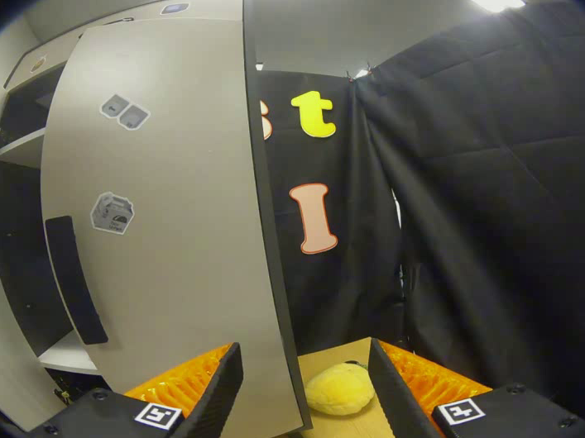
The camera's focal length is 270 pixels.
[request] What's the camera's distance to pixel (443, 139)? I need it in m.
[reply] ~0.778 m.
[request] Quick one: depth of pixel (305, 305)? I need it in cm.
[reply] ~103.6 cm.
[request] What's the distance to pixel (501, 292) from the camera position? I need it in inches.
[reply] ~24.4 in.
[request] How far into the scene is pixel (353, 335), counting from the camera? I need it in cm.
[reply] ~111.9 cm.
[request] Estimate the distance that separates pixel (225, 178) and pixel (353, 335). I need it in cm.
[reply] ~113.6 cm.
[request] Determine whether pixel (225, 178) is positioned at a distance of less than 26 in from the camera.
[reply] Yep.
